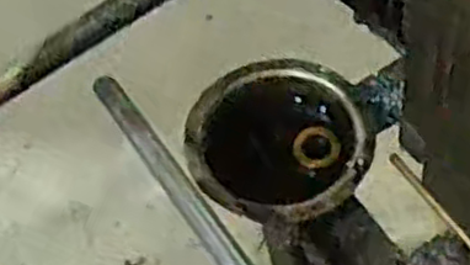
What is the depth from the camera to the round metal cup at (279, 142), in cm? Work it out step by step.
Edge pixels: (182, 142), (375, 142)
Real size across the view ~ 14.2 cm
Size in the image = 375 - 182 = 193 px
Focal length ~ 860 px
Distance from the camera = focal length * real size / size in the image = 860 * 14.2 / 193 = 63.3 cm
